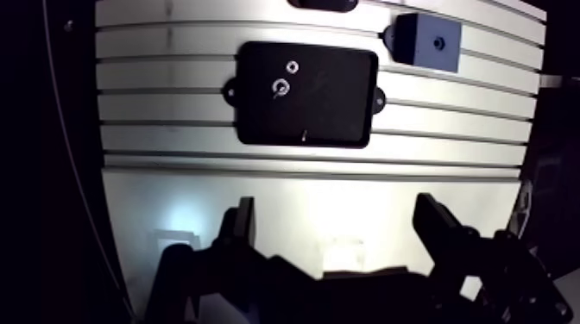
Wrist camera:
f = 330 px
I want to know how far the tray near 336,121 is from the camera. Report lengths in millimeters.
491 mm
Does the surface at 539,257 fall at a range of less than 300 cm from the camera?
Yep
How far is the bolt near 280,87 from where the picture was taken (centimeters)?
46.7 cm
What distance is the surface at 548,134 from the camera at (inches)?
63.6 in
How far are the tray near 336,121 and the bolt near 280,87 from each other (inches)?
3.8 in
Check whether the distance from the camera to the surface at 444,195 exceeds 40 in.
Nope
